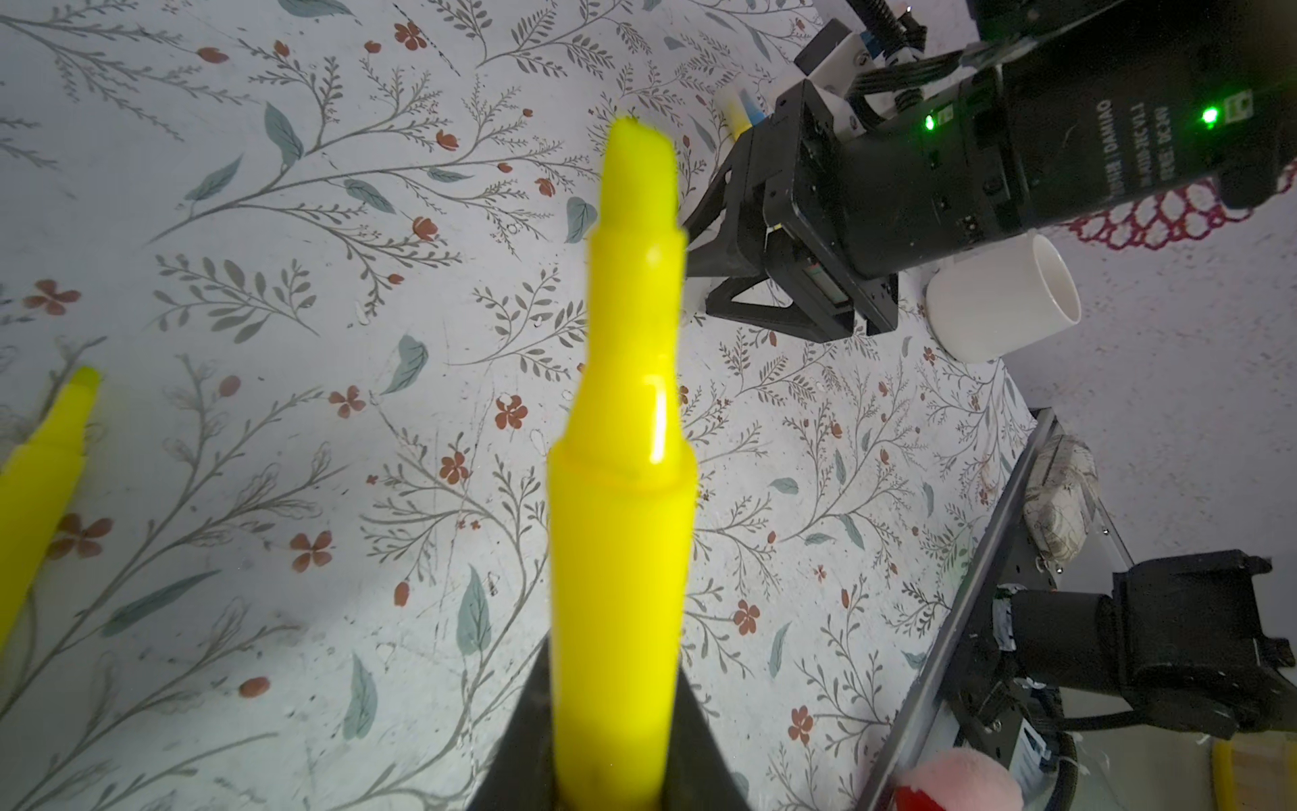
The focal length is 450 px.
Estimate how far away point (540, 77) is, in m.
0.272
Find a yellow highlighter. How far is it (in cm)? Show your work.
Position in the image: (650, 460)
Edge pixels: (548, 464), (696, 464)
Size in pixels = 696 − 548 = 148 px
Real size ≈ 1.6 cm
Distance from the camera = focal length × real size ÷ size in pixels = 450 × 1.6 ÷ 148 = 4.9 cm
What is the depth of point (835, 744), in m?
0.255
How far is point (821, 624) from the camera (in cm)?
27.1
